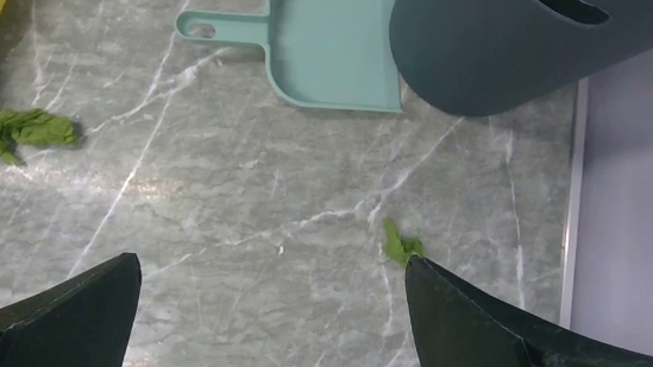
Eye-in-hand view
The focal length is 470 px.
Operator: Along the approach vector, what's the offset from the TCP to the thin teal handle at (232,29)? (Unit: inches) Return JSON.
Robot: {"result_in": 13}
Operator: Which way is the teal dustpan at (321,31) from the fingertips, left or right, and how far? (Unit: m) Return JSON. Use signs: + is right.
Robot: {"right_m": 0.04}
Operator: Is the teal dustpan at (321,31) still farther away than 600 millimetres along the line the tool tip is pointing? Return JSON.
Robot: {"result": false}
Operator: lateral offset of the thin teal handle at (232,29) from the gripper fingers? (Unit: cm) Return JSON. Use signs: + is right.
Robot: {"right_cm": -5}
